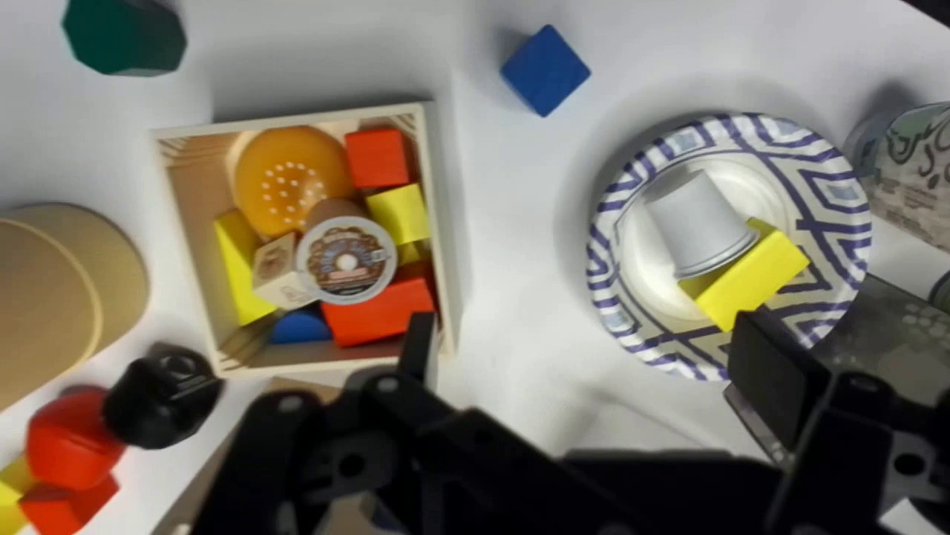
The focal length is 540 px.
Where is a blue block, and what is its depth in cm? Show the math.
Position in the image: (545, 70)
Endpoints: (518, 96), (569, 46)
Size in pixels = sqrt((569 - 518)^2 + (96 - 46)^2) = 71 px
Actual size: about 3.1 cm
Distance from the camera = focal length * actual size / size in pixels = 540 * 3.1 / 71 = 23.6 cm
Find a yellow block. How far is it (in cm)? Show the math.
Position in the image: (758, 279)
Endpoints: (706, 316), (786, 235)
Size in pixels = sqrt((786 - 706)^2 + (316 - 235)^2) = 114 px
Actual size: about 6.0 cm
Distance from the camera = focal length * actual size / size in pixels = 540 * 6.0 / 114 = 28.4 cm
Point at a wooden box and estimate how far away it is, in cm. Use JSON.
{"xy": [436, 222], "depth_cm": 26.8}
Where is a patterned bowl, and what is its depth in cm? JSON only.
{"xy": [839, 186], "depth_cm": 28.6}
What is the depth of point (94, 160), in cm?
31.9
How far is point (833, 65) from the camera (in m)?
0.30
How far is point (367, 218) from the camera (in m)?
0.28
